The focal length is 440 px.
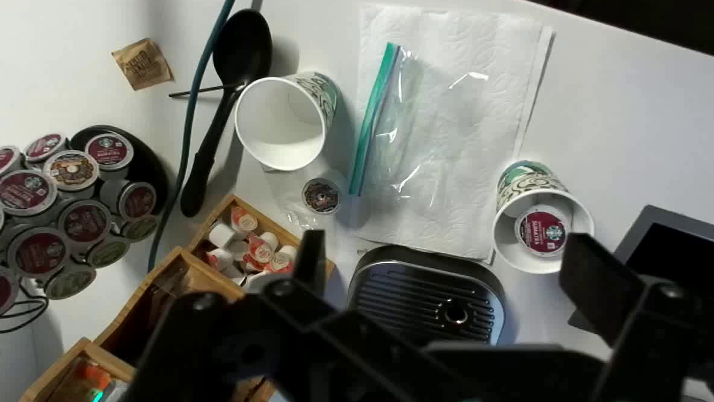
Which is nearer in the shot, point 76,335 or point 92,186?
point 92,186

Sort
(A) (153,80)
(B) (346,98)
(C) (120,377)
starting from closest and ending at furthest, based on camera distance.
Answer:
(C) (120,377)
(B) (346,98)
(A) (153,80)

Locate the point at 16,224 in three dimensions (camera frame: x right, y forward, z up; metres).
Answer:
(-0.324, 0.423, -0.022)

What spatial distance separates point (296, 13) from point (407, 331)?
1.371 ft

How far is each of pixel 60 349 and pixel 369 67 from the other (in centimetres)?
82.2

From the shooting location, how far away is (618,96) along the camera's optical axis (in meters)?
0.446

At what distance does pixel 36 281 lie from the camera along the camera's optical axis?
440 millimetres

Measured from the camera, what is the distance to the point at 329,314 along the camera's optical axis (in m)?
0.099

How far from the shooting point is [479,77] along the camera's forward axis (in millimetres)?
463

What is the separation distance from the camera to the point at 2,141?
25.44 inches

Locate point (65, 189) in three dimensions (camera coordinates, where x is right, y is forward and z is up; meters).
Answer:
(-0.315, 0.479, 0.013)

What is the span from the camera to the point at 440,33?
0.452m

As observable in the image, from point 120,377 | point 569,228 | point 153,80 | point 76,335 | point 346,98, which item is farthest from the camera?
point 76,335

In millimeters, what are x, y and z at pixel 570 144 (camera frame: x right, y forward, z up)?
(232, 478, 61)

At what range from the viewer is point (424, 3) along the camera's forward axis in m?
0.445

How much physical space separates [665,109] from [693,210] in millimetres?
124

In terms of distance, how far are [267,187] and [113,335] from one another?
0.241 m

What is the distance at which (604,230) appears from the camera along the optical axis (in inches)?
20.17

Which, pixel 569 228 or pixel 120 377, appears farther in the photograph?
pixel 569 228

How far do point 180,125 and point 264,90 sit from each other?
20.4 centimetres

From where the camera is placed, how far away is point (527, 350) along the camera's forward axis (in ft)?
0.315

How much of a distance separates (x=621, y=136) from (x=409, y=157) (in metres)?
0.224

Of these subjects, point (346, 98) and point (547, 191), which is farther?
point (346, 98)
